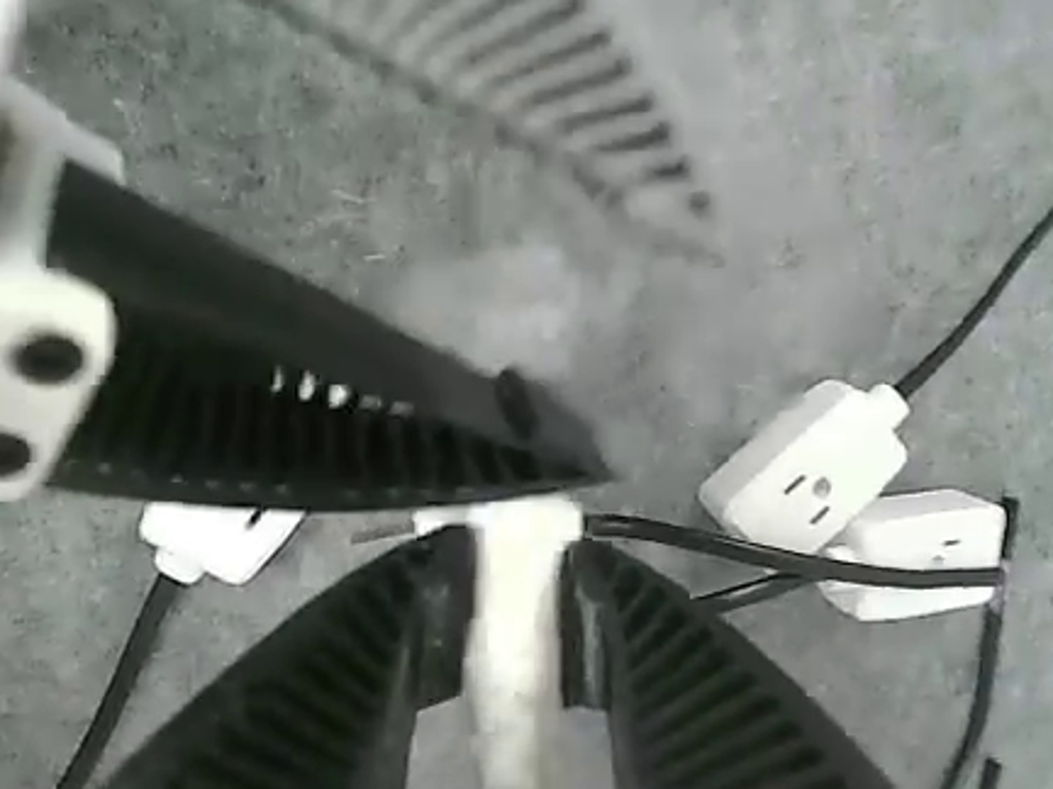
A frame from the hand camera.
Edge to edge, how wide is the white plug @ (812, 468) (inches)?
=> 1.3 inches
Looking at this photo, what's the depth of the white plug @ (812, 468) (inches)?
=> 11.3 inches
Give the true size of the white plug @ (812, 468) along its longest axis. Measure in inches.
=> 2.2 inches
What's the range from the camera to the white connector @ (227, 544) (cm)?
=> 24.6 centimeters
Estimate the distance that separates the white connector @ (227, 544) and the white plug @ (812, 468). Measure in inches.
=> 5.7 inches
